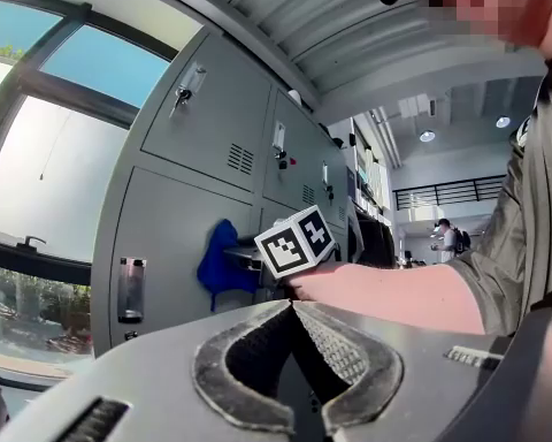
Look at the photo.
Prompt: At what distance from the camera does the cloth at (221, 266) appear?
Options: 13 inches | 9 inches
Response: 13 inches

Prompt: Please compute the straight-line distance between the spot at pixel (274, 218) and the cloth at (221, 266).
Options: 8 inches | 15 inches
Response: 8 inches

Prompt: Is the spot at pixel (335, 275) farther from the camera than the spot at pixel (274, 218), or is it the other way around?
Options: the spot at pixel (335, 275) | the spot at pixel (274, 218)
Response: the spot at pixel (274, 218)

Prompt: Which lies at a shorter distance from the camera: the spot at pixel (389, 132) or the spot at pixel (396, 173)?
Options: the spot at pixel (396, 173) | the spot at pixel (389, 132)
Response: the spot at pixel (389, 132)

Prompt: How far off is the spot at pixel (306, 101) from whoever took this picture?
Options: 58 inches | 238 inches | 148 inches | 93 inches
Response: 58 inches

